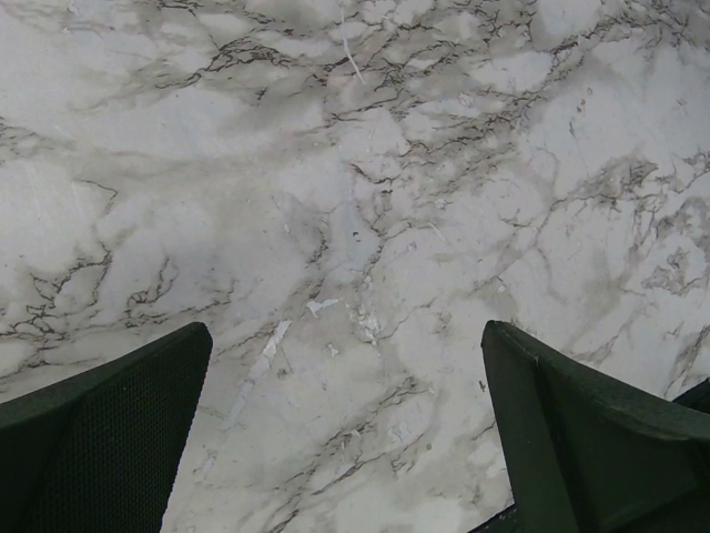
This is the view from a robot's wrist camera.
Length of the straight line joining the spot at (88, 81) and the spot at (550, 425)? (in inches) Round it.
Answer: Roughly 9 inches.
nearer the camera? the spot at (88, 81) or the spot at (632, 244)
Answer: The spot at (88, 81) is nearer.
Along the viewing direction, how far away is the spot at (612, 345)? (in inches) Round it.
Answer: The spot at (612, 345) sits about 15 inches away.
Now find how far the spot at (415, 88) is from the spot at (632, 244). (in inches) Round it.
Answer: Roughly 9 inches.
